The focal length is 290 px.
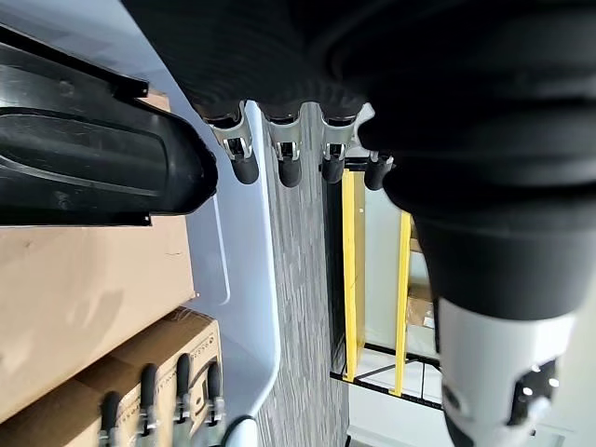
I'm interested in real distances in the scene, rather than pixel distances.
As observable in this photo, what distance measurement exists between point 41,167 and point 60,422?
0.224m

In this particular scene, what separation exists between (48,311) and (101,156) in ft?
0.469

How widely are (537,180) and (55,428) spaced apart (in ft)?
1.226

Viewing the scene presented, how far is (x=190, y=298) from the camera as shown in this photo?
406mm

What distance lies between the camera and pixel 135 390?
0.985 ft

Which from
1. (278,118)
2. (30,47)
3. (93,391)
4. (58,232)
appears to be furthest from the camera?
(93,391)

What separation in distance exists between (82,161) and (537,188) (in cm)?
32.2

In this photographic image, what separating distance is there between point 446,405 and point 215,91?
0.103 m

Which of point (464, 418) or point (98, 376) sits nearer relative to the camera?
point (464, 418)

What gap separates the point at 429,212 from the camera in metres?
0.057

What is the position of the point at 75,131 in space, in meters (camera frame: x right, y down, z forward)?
(-0.196, -0.095, 0.253)

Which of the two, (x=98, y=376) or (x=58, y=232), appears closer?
(x=58, y=232)

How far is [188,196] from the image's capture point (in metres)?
0.365

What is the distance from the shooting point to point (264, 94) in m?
0.084

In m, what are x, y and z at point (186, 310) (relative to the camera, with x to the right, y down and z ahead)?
(-0.166, 0.097, 0.414)

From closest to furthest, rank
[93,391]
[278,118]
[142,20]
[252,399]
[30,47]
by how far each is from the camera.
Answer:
[142,20]
[278,118]
[30,47]
[93,391]
[252,399]

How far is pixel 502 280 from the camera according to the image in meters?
0.052

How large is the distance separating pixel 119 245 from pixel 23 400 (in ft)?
0.483

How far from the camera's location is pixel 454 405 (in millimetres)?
66

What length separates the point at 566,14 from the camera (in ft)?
0.117

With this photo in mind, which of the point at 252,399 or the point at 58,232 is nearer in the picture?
the point at 58,232

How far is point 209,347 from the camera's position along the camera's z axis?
0.398 m

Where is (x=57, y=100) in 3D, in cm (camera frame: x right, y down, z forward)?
(-20.0, -11.6, 23.7)
